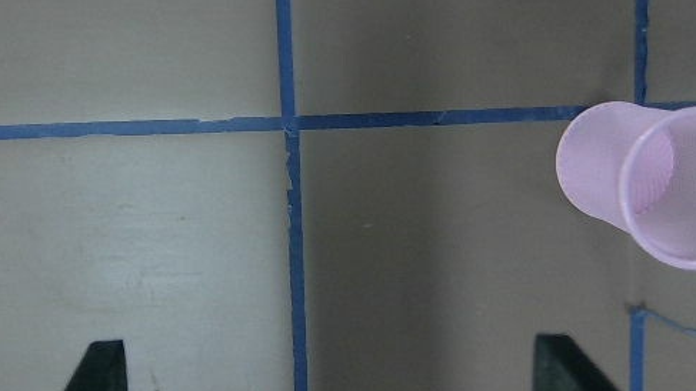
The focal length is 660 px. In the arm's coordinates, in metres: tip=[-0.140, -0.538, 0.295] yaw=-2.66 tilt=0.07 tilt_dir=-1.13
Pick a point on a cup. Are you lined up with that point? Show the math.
Cup: at (628, 171)
Where the gripper would land: (294, 177)
Error right in the picture ≈ 0.184 m
Error up in the picture ≈ 0.011 m
Picture right, in the arm's axes = (cos(yaw), sin(yaw)) = (cos(-2.66), sin(-2.66)) = (-0.886, -0.463)
Picture up, in the arm's axes = (-sin(yaw), cos(yaw)) = (0.463, -0.886)
Move = error right × picture right + error up × picture up = 0.184 × (-0.886, -0.463) + 0.011 × (0.463, -0.886) = (-0.158, -0.095) m
Goal = tip + move = (-0.140, -0.538) + (-0.158, -0.095) = (-0.298, -0.633) m
Length of the move = √((-0.158)² + (-0.095)²) = 0.184 m
Lined up (within 0.02 m)? 0.184 ≥ 0.02, so no
